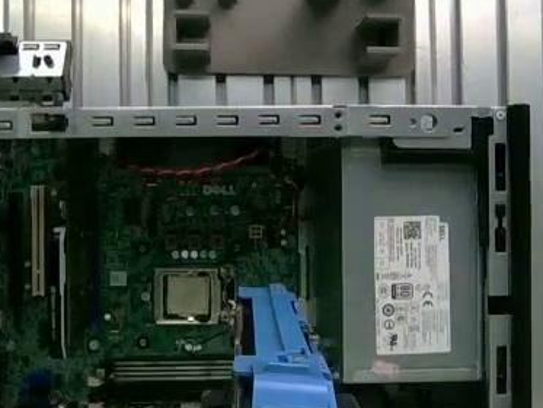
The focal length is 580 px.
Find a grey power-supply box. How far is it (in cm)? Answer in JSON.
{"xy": [414, 270], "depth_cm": 32.3}
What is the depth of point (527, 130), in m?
0.31
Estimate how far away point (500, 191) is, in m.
0.32
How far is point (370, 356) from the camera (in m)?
0.32
